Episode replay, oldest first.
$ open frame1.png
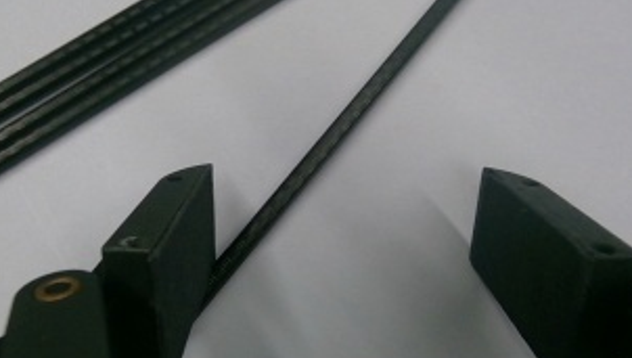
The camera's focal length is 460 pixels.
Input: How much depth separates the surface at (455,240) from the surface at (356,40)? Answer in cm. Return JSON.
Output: {"answer_cm": 2.7}
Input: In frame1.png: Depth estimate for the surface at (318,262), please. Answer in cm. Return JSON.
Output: {"answer_cm": 10.9}
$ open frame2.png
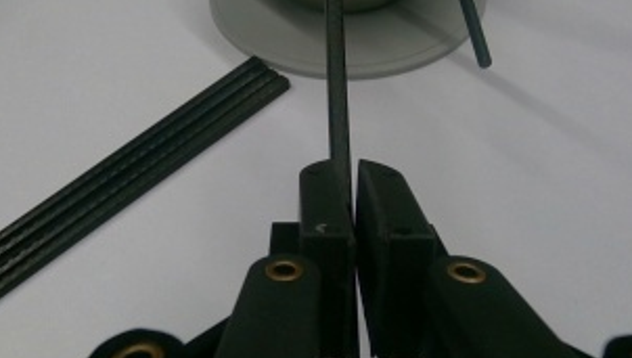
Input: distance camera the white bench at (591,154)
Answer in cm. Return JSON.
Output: {"answer_cm": 19.6}
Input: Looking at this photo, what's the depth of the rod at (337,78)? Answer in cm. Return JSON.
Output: {"answer_cm": 12.5}
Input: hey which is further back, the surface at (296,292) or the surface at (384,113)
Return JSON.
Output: {"answer": "surface at (384,113)"}
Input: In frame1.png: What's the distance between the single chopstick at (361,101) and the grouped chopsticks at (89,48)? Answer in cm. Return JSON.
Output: {"answer_cm": 7.8}
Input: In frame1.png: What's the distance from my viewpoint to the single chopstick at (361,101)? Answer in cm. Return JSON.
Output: {"answer_cm": 12.5}
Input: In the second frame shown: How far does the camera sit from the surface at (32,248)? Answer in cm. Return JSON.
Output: {"answer_cm": 17.4}
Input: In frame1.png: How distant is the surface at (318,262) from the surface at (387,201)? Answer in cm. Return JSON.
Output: {"answer_cm": 2.3}
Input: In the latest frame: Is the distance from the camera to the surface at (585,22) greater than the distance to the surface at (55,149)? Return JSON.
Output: {"answer": true}
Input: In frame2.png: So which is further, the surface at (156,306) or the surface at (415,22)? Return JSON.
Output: {"answer": "surface at (415,22)"}
